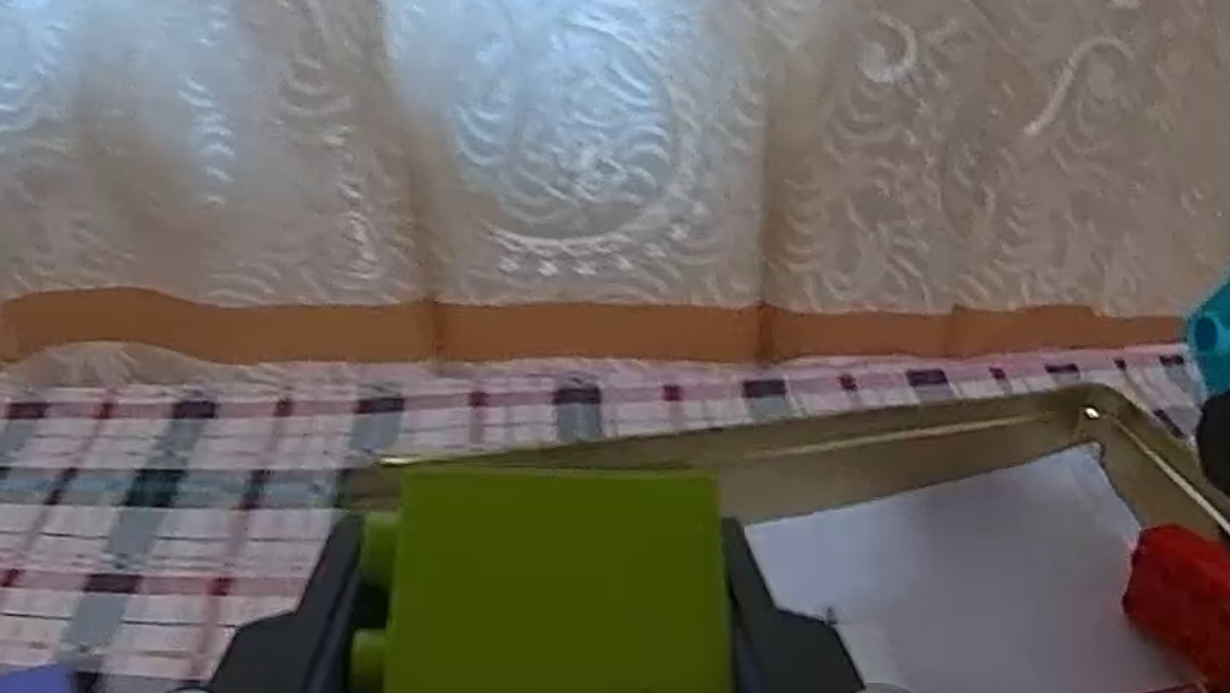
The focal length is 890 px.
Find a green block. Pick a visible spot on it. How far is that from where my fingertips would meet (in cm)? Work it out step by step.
Where the fingertips would meet: pixel (532, 552), depth ≈ 13.1 cm
Green block: pixel (557, 613), depth ≈ 9.3 cm
Ahead = object depth − fingertip depth = 9.3 − 13.1 = -3.8 cm
Right of the fingertips ≈ 0.3 cm
Down from the fingertips ≈ -0.3 cm
Distance = √(ahead² + right² + down²) = √((-3.8)² + 0.3² + (-0.3)²) = 3.8 cm
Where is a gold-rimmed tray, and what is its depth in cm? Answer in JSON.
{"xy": [923, 454], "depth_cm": 29.9}
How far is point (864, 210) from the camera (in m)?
0.379
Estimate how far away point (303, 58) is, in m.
0.322
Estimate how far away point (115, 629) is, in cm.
25.8
